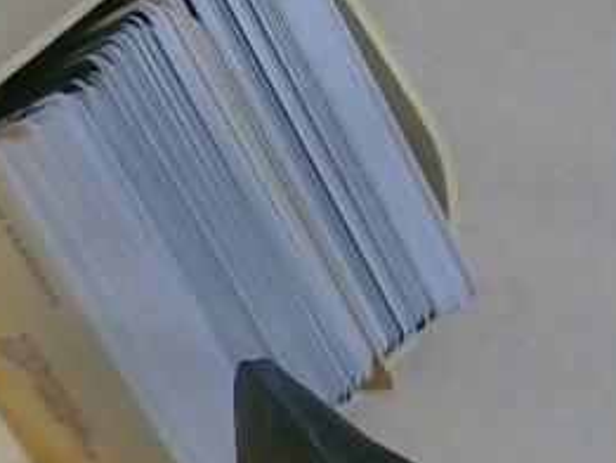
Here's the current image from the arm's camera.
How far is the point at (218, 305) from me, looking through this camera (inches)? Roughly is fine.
8
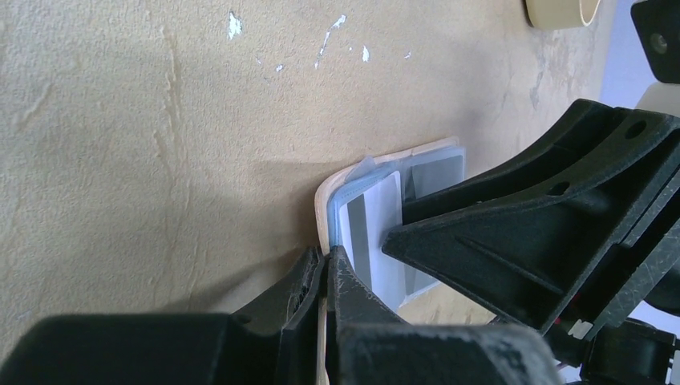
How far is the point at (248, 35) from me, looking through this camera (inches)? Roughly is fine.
5
